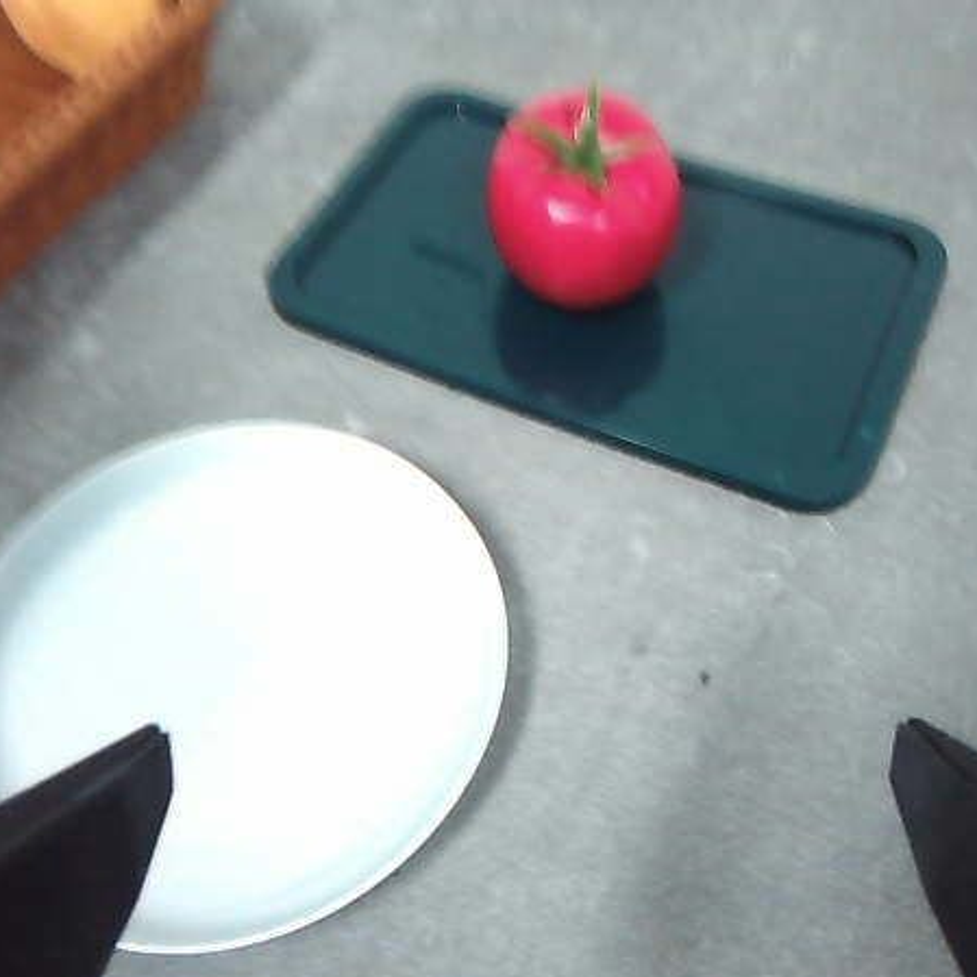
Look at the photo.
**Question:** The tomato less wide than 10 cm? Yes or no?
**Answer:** Yes

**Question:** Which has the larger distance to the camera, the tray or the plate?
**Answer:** The tray

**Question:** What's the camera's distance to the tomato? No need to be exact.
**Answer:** 37 cm

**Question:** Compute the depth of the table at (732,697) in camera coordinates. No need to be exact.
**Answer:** 33 cm

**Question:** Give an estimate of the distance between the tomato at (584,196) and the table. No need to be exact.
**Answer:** 19 cm

